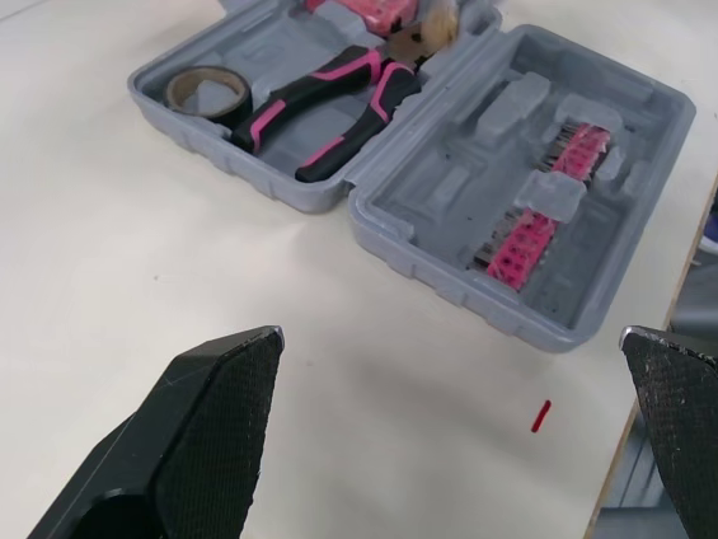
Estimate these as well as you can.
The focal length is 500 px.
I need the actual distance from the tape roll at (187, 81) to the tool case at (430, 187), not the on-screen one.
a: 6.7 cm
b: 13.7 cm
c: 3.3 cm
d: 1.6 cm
b
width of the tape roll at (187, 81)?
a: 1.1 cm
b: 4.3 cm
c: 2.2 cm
b
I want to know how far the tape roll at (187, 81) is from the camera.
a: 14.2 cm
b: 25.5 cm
b
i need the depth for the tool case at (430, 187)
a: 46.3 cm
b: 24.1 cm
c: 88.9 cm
b
